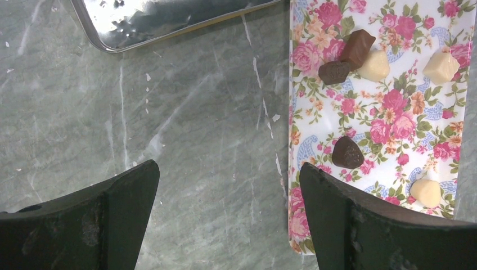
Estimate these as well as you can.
Question: So how far away from us is the floral tray in this picture? In mm, please. No need to be exact. Tell me briefly.
Answer: Its depth is about 273 millimetres.

Question: Tell me if the chocolate at column 346, row 157 would slide into a 80 millimetres opening without touching the sides.
Answer: yes

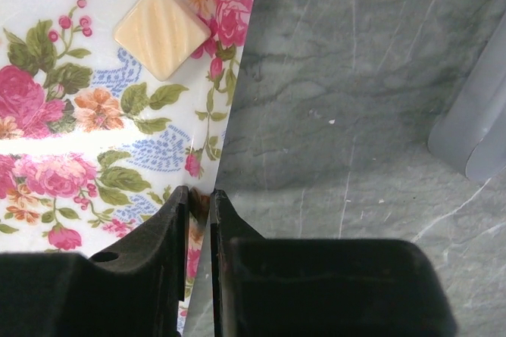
Question: So how far away from us is the ridged cream square at column 160, row 32 in this picture? In mm, please. No need to be exact. Tell me briefly.
Answer: Its depth is about 114 millimetres.

Question: Tell me if the ridged cream square at column 160, row 32 would slide into a 10 millimetres opening without touching the sides.
Answer: no

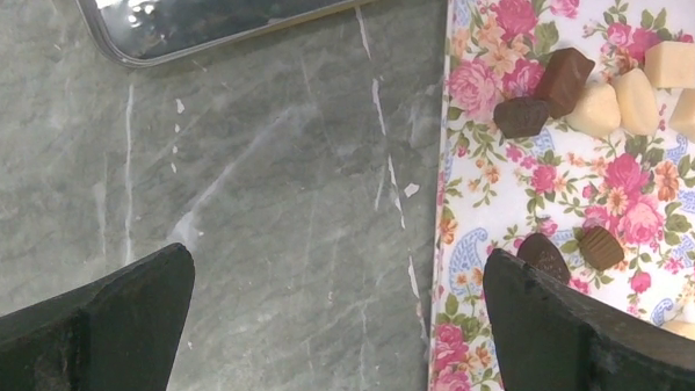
Question: So how far away from us is the chocolate at column 571, row 67 in this picture? In mm, please. No need to be exact. Tell me briefly.
Answer: Its depth is about 279 millimetres.

